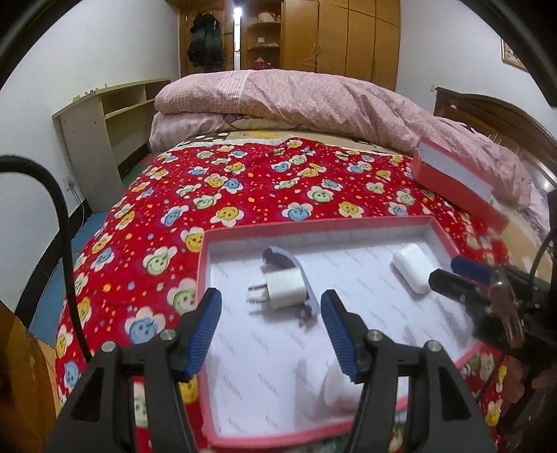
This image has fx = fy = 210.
the surface at column 291, row 409 compared to the surface at column 116, row 193, nearer	The surface at column 291, row 409
distance camera to the surface at column 239, row 114	58.8 centimetres
nearest pick (the surface at column 362, row 334, the surface at column 117, row 256)	The surface at column 362, row 334
depth to the surface at column 301, row 300	16.1 centimetres
camera range to the surface at column 225, row 313	16.9 centimetres
